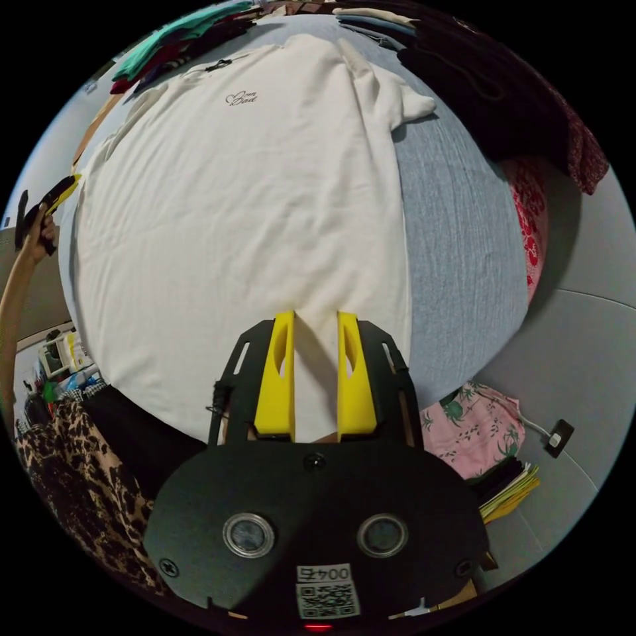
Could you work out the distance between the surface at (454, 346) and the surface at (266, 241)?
25.4 cm.
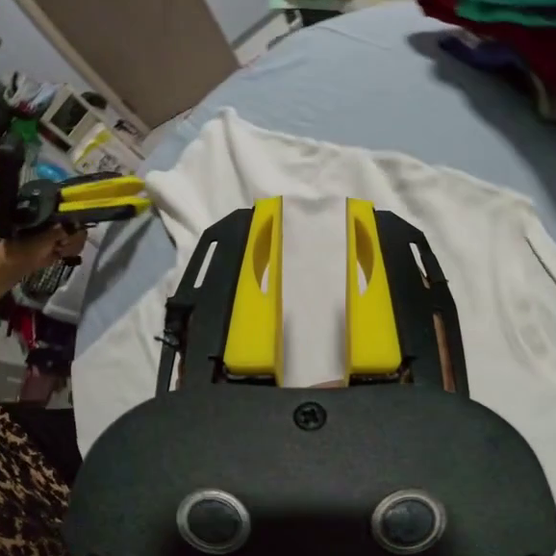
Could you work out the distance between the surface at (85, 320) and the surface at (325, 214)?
39.0 cm.
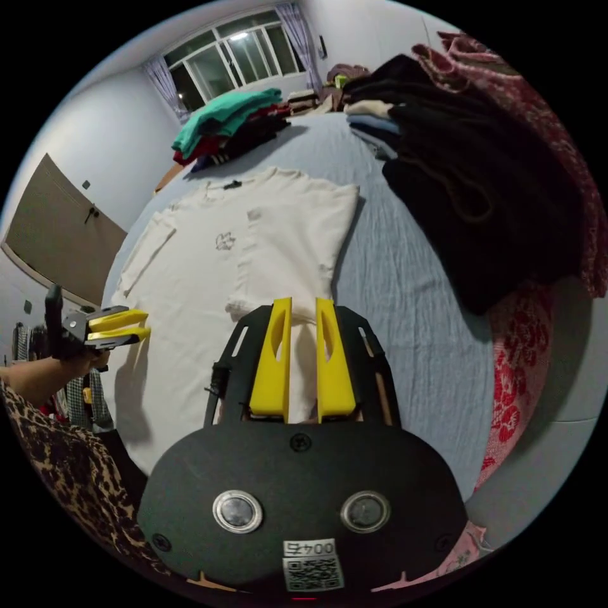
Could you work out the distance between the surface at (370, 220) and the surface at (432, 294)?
14.2 cm.
